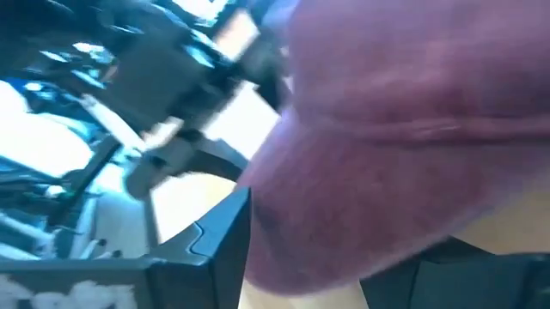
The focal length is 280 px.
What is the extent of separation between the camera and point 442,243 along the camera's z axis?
0.211 ft

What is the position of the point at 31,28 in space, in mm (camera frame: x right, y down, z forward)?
(-109, -57, 126)

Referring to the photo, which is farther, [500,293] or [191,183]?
[191,183]

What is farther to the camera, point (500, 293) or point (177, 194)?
point (177, 194)

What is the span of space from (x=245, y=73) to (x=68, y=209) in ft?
1.943

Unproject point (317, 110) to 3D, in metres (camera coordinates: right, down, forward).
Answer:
(0.013, -0.013, 0.083)

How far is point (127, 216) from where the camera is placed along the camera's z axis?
396 millimetres

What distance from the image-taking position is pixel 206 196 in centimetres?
29.1

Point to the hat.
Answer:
[404,112]

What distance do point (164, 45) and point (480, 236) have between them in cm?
17.2

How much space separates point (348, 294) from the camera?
153 mm

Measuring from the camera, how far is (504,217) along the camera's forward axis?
0.417ft

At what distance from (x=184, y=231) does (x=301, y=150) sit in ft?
0.136

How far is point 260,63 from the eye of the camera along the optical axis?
18.2cm

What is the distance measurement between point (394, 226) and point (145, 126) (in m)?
0.125

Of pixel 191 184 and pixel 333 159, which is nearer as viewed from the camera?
pixel 333 159

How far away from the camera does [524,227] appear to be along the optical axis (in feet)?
0.396

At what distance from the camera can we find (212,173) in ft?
0.677
